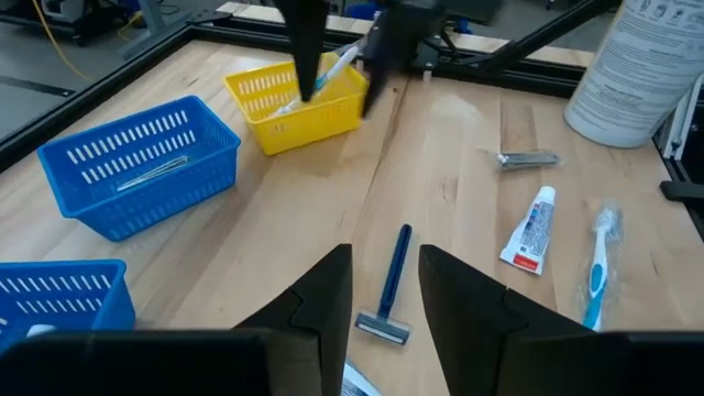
<question>What lateral offset do the fingertips have to make up to be aligned with the white tube near (524,252)? Use inches.</question>
<answer>5.7 inches right</answer>
<question>How far must I push the gripper forward so the fingertips line up with the white tube near (524,252)? Use inches.</question>
<answer>roughly 7.6 inches</answer>
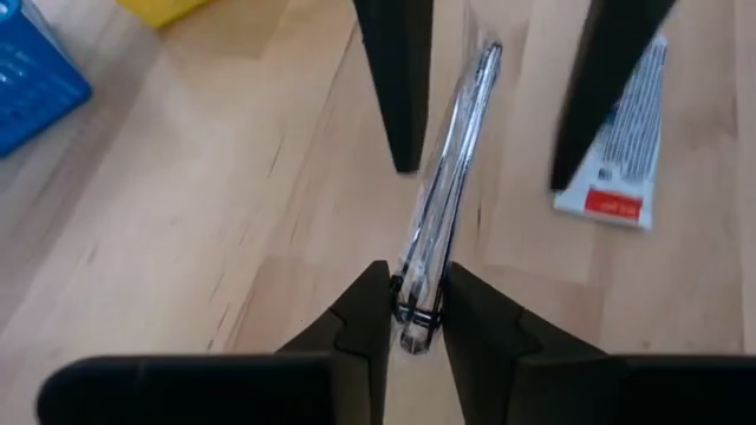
<question>What lateral offset do the fingertips have to make up to be aligned with the yellow basket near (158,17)? Use inches.</question>
<answer>5.6 inches left</answer>
<question>How far must I push the gripper forward so the fingertips line up with the yellow basket? Use inches.</question>
<answer>roughly 6.1 inches</answer>
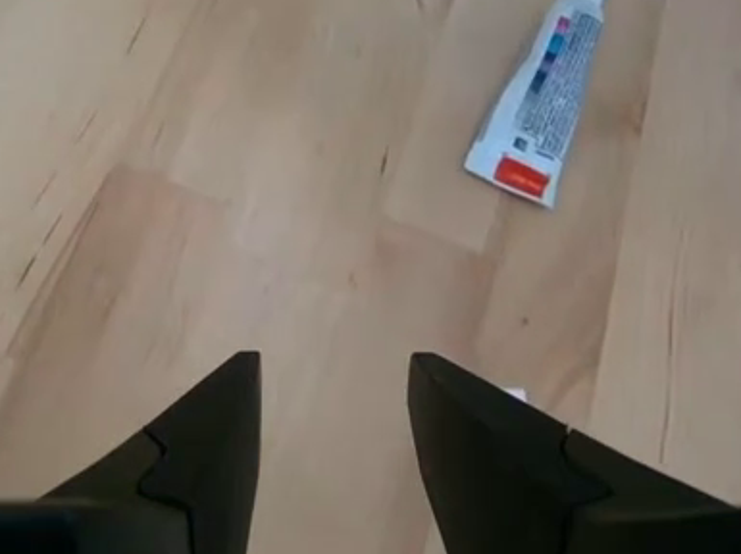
<question>What lateral offset do the fingertips have to make up to be aligned with the small white tube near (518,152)? Use inches.</question>
<answer>3.1 inches right</answer>
<question>How far must I push the gripper forward so the fingertips line up with the small white tube? Use inches.</question>
<answer>roughly 5.5 inches</answer>
